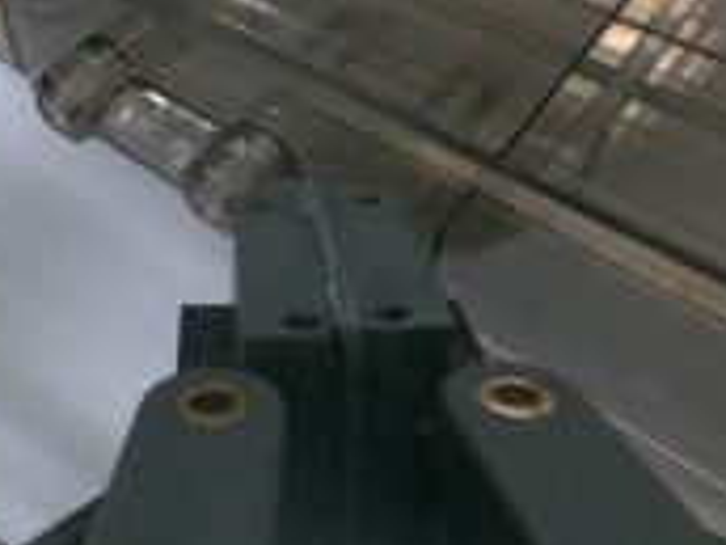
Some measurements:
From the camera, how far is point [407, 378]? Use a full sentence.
Along the camera's viewing axis, point [407, 378] is 7.8 centimetres out.
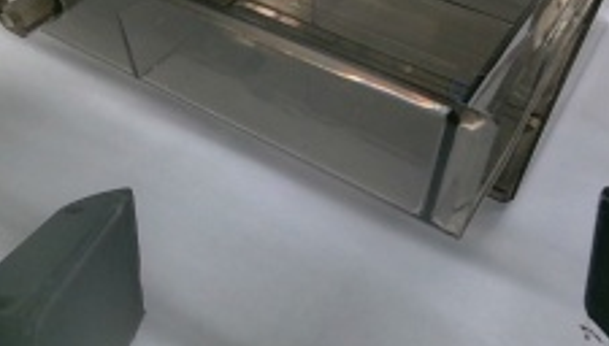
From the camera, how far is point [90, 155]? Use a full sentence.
Along the camera's viewing axis, point [90, 155] is 21.0 centimetres out.
